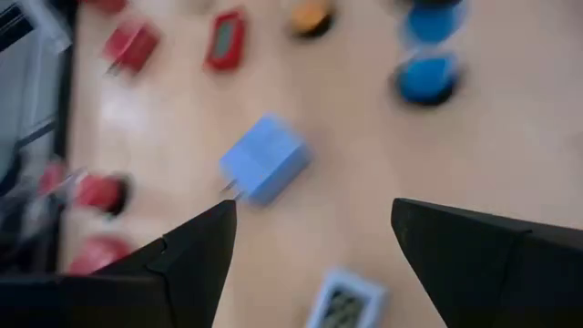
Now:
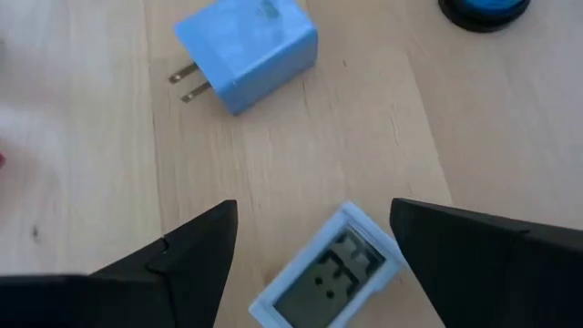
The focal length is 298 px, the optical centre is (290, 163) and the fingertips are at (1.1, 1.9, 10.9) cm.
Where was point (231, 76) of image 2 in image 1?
[258, 182]
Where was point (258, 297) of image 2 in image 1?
out of view
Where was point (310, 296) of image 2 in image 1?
out of view
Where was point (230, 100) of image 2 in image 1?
[258, 197]
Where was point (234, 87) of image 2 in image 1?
[260, 189]
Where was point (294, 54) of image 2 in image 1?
[293, 161]
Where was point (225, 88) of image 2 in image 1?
[255, 190]
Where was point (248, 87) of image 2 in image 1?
[268, 187]
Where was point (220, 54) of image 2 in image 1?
[249, 170]
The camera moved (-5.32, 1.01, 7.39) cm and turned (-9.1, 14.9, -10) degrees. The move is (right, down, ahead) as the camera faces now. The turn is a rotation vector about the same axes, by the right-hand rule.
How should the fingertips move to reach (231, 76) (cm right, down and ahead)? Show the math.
In image 1: (258, 182)
Lens distortion: small
Without the rotation = (258, 182) rotated by (9.1, -14.9, 10) degrees = (177, 121)
Parallax in x = 177 - 231 = -54 px
Pixels from centre = 177 - 290 = -113 px
Depth = (focal length * move right - pixels from centre * move ahead) / parallax = (298 * (-5.32) - (-113) * 7.39) / (-54) = (-1585.36 - (-835.07)) / (-54) = -750.29 / (-54) = 13.9 cm
Right of the camera = (x - centre x) * depth / focal length = (231 - 290) * 13.9 / 298 = -2.8 cm
Down from the camera = (y - centre y) * depth / focal length = (76 - 163) * 13.9 / 298 = -4.1 cm
From the fingertips = (right, down, depth) - fingertips = (-2.8, -4.1, 13.9) - (1.1, 1.9, 10.9) = (-3.9, -6.0, 3.0) cm
Between the fingers? no
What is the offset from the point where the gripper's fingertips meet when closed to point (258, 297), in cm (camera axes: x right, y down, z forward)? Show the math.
In image 1: out of view, so can't triangulate
Depth ~ 12.5 cm
Right of the camera = (x - centre x) * depth / focal length = (258 - 290) * 12.5 / 298 = -1.3 cm
Down from the camera = (y - centre y) * depth / focal length = (297 - 163) * 12.5 / 298 = 5.6 cm
From the fingertips = (right, down, depth) - fingertips = (-1.3, 5.6, 12.5) - (1.1, 1.9, 10.9) = (-2.4, 3.7, 1.6) cm
Between the fingers? no
